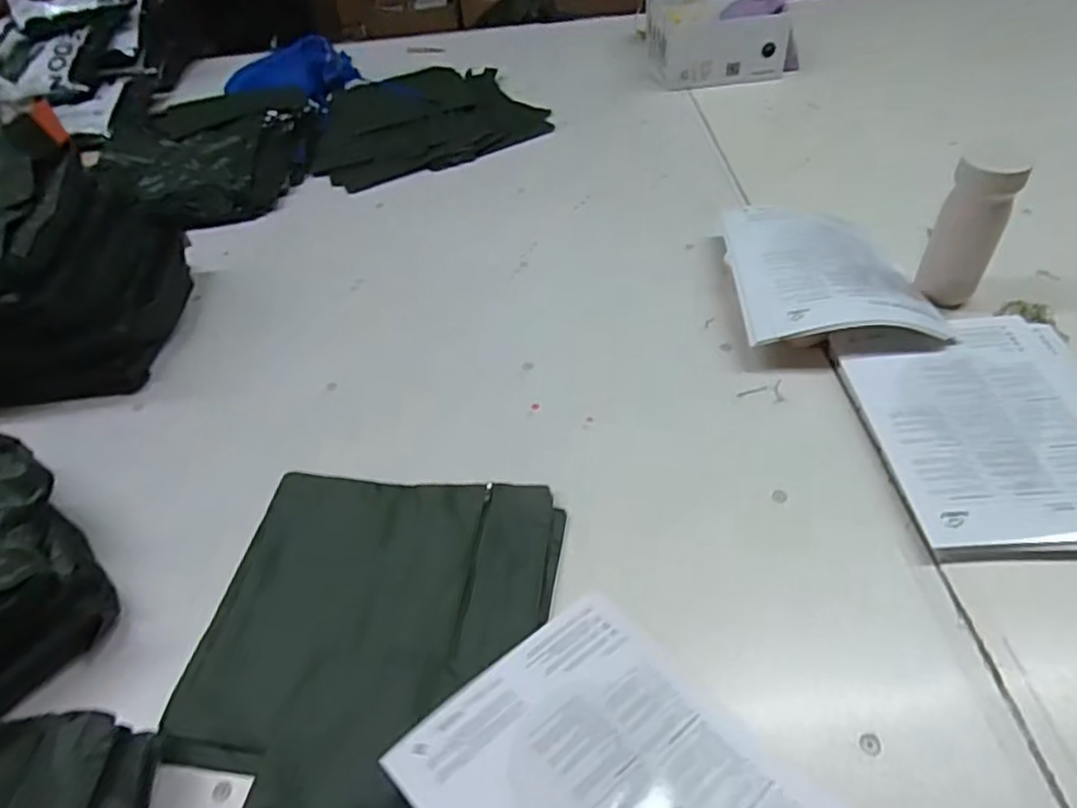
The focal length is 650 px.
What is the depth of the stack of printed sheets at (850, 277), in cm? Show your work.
Opposite edges: (743, 325), (944, 317)
Physical size ≈ 25.3 cm
Apparent size = √((944 − 743)² + (325 − 317)²) = 201 px
Distance = focal length × physical size ÷ apparent size = 650 × 25.3 ÷ 201 = 81.8 cm
